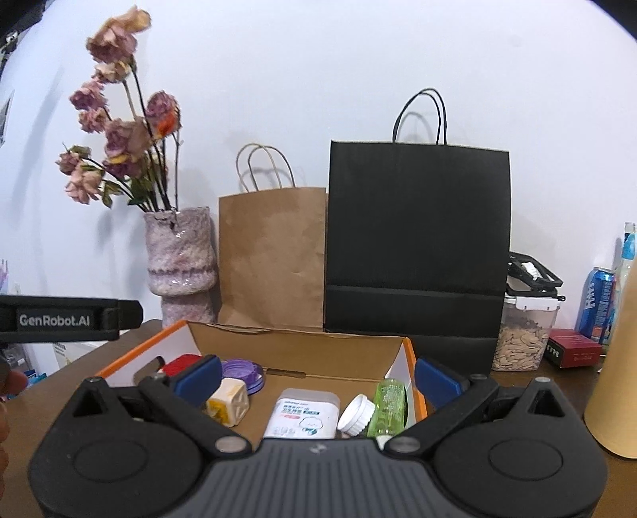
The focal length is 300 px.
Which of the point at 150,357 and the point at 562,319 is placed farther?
the point at 562,319

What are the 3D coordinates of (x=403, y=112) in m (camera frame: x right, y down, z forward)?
(0.136, -0.283, 0.404)

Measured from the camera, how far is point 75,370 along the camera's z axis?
0.35 metres

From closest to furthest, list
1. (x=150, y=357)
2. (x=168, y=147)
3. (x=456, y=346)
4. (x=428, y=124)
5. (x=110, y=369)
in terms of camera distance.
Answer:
(x=110, y=369) → (x=150, y=357) → (x=456, y=346) → (x=428, y=124) → (x=168, y=147)

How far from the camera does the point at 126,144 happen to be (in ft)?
1.06

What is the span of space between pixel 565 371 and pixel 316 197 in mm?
502

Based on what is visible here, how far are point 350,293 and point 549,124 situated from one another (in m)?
0.48

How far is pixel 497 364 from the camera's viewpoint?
0.38m

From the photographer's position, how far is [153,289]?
45.8cm

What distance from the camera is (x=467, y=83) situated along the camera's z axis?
370 mm

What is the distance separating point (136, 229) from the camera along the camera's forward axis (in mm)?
594

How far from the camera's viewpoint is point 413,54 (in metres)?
0.38

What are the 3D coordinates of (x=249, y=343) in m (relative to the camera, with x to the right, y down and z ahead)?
(-0.101, 0.078, 0.408)

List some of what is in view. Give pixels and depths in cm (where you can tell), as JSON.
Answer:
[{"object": "brown paper bag", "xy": [275, 255], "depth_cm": 45.3}, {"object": "brown wooden table", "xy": [557, 383]}, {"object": "white rectangular wipes pack", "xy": [301, 414], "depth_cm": 25.6}, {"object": "black paper bag", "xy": [418, 239], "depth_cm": 36.2}, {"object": "cream-and-yellow cube", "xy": [228, 401], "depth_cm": 28.0}, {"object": "green translucent bottle", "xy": [388, 407], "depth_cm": 24.9}]

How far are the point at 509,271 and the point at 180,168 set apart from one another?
2.048 ft

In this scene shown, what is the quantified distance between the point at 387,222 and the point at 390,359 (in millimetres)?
178

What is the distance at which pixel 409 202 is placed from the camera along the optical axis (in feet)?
1.17

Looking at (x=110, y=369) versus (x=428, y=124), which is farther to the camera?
(x=428, y=124)
